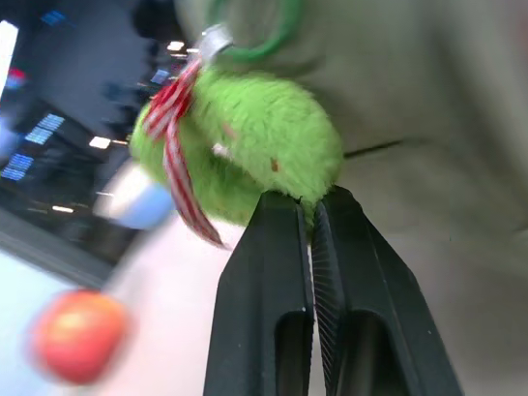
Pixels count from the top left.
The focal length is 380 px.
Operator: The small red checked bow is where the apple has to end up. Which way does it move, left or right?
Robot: Right
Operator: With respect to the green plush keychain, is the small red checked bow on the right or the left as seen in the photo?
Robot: Left
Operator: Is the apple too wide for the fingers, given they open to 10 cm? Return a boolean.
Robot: False
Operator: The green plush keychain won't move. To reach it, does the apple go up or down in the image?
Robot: Up
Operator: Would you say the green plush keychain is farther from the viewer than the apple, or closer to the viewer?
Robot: Closer
